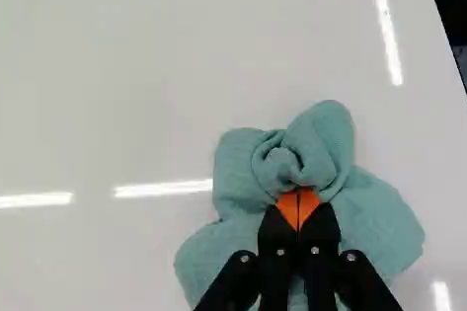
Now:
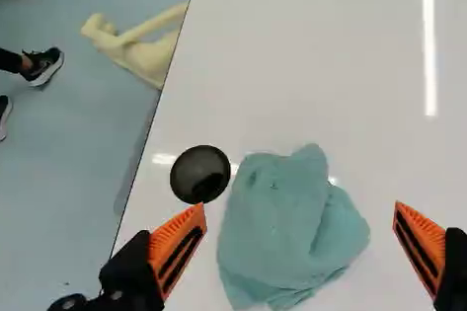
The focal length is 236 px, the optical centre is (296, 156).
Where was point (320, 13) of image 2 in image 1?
[133, 68]
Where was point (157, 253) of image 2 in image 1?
moved
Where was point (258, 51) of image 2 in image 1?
[28, 169]
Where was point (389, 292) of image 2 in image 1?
out of view
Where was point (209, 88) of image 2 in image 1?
out of view
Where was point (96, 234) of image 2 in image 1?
out of view
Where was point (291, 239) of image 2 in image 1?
out of view
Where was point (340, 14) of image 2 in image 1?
[167, 63]
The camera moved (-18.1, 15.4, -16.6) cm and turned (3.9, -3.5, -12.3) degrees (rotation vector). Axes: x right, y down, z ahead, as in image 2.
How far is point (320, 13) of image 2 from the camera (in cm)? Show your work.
In image 1: (133, 68)
Lens distortion: small
Corrected for the turn = (133, 68) rotated by (-3.9, 3.5, 12.3) degrees = (176, 60)
Shift in x = 176 - 320 = -144 px
Pixels from centre = 176 - 296 = -120 px
Depth = (focal length * move right - pixels from centre * move ahead) / shift = (236 * (-18.1) - (-120) * (-16.6)) / (-144) = (-4271.6 - 1992) / (-144) = -6263.6 / (-144) = 43.5 cm
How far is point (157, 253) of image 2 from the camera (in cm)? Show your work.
In image 1: it moved, so can't triangulate
Depth by eye ~ 12.4 cm
